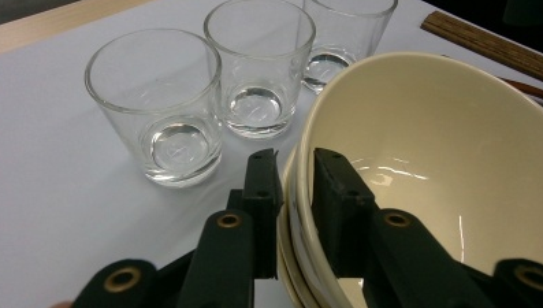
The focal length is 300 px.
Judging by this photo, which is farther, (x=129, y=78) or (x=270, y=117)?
(x=270, y=117)

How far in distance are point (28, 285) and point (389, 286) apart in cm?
20.9

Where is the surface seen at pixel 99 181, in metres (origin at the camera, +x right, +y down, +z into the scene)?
(-0.127, 0.020, 0.216)

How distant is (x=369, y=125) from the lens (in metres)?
0.14

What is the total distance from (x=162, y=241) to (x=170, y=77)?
4.41 inches

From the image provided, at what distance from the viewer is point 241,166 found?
23.1cm

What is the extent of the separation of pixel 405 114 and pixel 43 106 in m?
0.29

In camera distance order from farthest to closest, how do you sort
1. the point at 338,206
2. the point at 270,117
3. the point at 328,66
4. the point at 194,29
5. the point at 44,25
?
the point at 44,25
the point at 194,29
the point at 328,66
the point at 270,117
the point at 338,206

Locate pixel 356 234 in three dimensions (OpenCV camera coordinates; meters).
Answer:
(0.021, 0.020, 0.073)

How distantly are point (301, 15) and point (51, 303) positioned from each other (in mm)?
239

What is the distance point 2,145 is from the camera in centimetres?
22.9

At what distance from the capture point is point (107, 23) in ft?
1.08

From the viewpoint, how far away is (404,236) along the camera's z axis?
0.06 metres

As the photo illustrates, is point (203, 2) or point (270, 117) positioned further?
point (203, 2)

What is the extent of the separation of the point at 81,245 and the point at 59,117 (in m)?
0.12

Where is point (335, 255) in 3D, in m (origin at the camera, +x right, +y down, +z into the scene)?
(0.016, 0.025, 0.075)

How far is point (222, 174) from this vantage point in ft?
0.74

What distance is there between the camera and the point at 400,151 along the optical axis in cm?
15.9

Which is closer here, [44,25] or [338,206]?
[338,206]

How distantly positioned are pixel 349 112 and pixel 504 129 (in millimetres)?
62

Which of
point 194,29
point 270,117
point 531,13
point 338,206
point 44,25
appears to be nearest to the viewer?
point 338,206

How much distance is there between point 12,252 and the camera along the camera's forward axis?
0.18 metres

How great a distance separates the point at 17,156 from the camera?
0.22 meters
